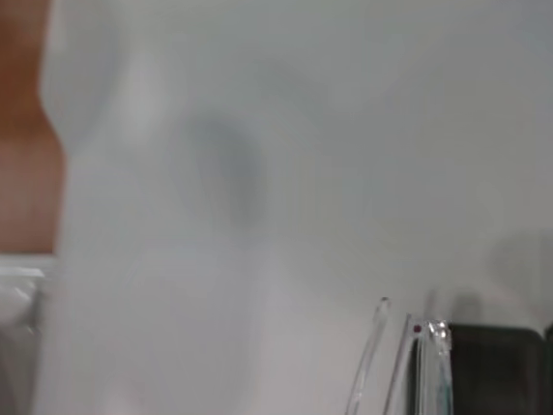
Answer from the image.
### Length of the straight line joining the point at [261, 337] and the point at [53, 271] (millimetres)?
It comes to 131 millimetres.

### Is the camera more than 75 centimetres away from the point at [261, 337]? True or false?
False.

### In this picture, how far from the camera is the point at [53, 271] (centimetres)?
It's 35 centimetres away.

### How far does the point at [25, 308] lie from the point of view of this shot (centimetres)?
It's 34 centimetres away.

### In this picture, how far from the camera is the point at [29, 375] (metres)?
Somewhere near 0.33 metres.

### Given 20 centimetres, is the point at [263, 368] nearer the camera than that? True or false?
False.

